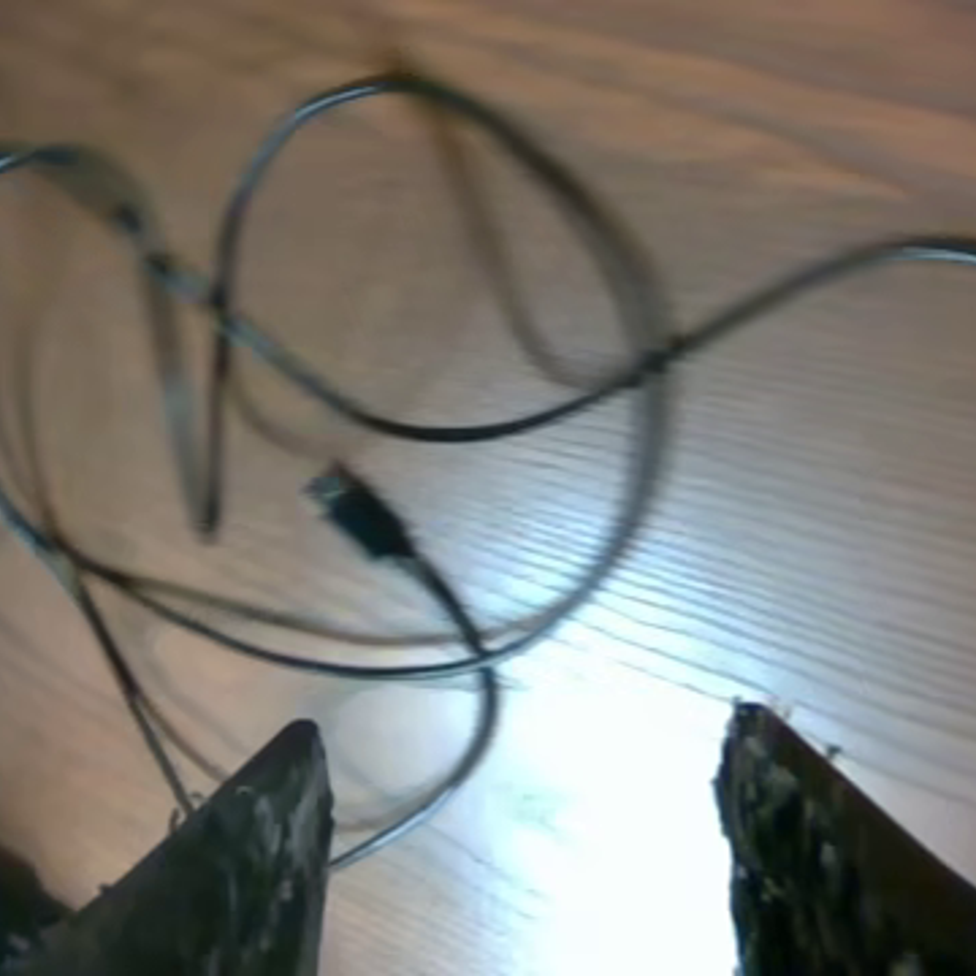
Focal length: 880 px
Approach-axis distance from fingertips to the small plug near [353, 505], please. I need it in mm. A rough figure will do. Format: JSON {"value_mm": 220}
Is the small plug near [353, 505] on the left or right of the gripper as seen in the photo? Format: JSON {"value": "left"}
